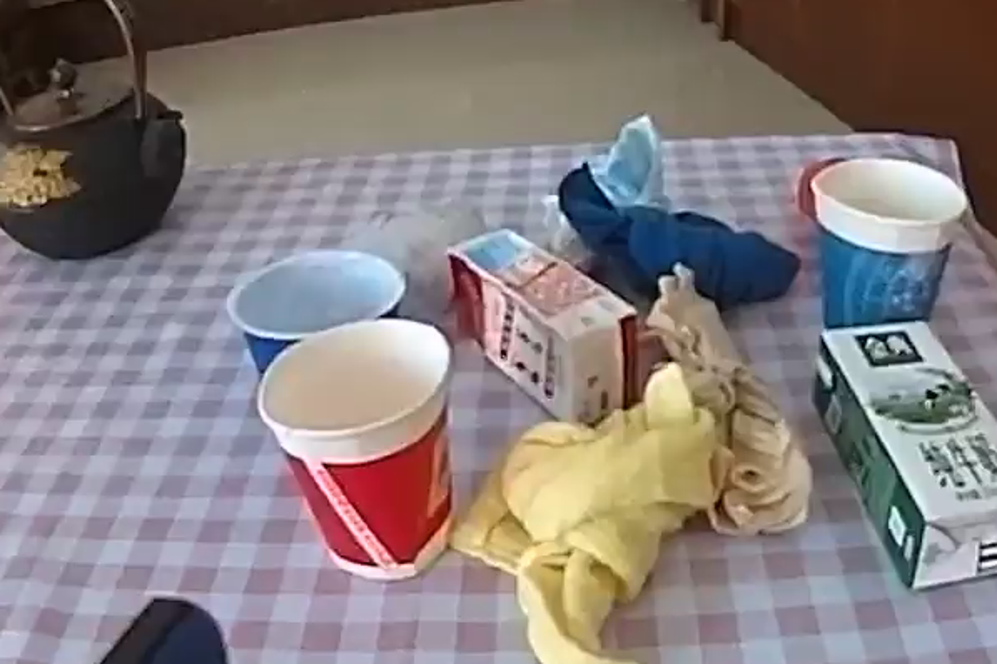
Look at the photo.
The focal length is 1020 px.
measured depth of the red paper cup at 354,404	0.36 meters
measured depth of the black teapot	0.57 meters
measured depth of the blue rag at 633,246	0.51 meters
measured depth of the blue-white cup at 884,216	0.45 meters
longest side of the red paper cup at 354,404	0.10 meters
